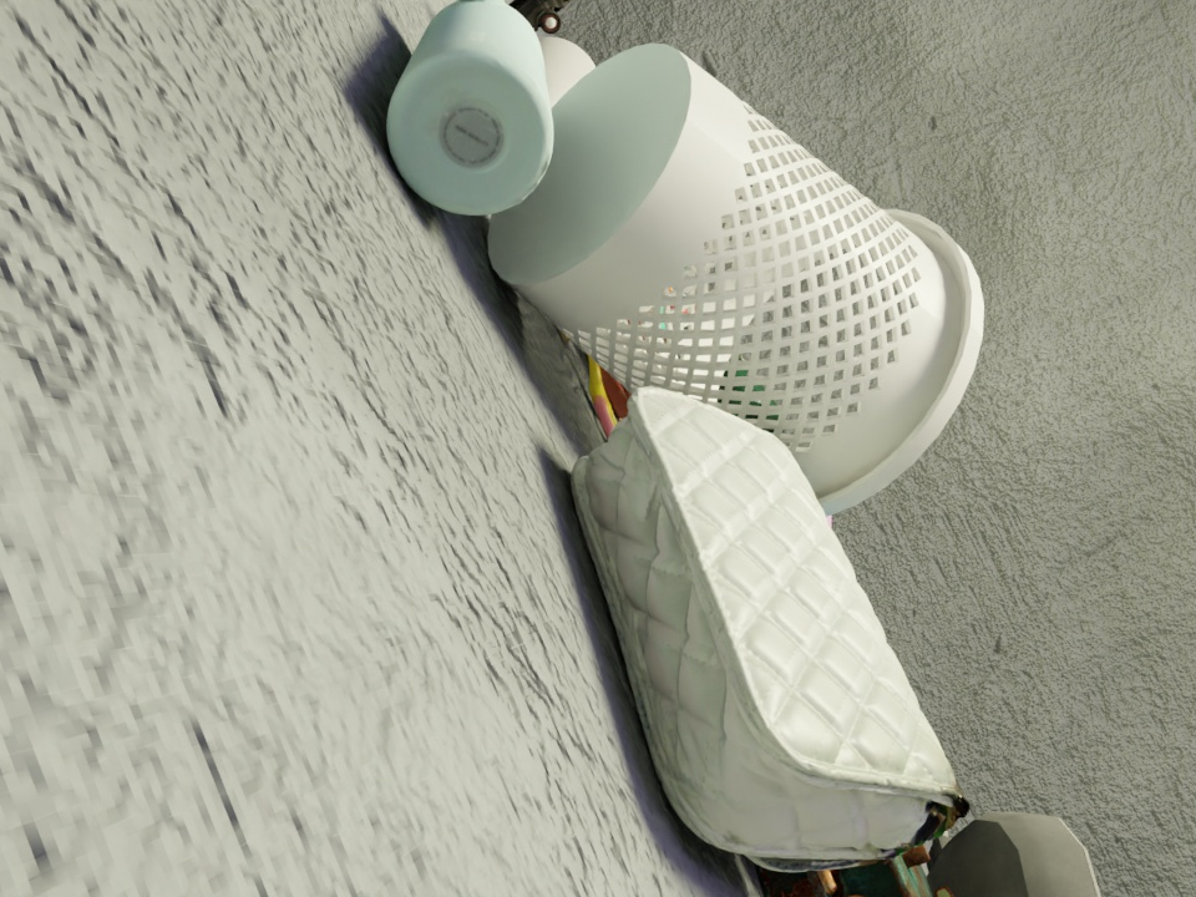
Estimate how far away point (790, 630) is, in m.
0.44
